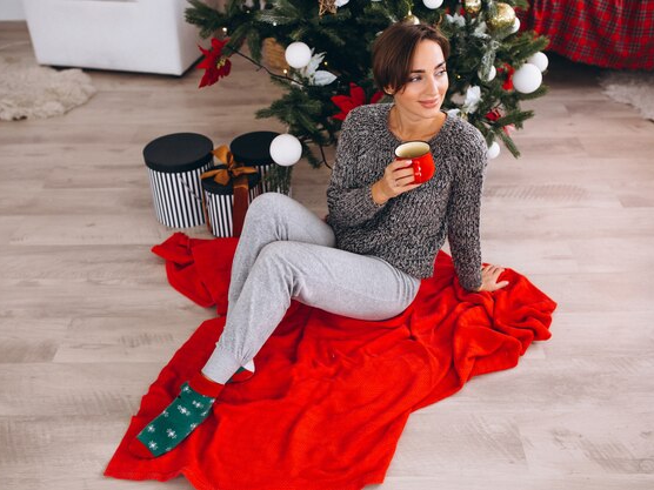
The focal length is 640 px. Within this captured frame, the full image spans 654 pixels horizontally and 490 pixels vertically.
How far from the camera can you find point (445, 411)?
147 cm

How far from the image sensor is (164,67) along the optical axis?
3.03 metres

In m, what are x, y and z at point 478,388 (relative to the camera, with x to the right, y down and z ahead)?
(0.36, 0.34, 1.53)

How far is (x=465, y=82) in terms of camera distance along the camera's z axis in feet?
6.21

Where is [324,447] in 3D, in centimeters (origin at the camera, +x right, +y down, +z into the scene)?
(-1, 43, 137)

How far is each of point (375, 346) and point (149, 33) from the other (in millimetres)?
2032

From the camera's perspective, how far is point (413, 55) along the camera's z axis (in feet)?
4.23

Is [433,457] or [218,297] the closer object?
[433,457]

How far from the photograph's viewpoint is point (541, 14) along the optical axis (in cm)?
271

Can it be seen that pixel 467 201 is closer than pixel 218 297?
Yes

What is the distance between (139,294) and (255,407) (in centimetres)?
59

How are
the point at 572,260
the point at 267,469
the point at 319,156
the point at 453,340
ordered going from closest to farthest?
the point at 267,469 → the point at 453,340 → the point at 572,260 → the point at 319,156

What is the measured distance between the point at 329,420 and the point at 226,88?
1.99 meters

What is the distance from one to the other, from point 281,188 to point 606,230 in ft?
3.44

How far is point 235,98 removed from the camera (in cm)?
291

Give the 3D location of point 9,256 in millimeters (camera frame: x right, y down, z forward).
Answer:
(-976, 36, 1986)

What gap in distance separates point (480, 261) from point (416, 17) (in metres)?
0.71

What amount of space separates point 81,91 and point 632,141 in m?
2.38

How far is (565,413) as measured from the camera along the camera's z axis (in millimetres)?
1458

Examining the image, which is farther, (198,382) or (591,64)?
(591,64)

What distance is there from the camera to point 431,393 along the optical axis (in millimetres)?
1507

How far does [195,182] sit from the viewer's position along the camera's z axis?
203 cm

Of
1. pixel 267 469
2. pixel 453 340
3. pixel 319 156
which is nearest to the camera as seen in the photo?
pixel 267 469
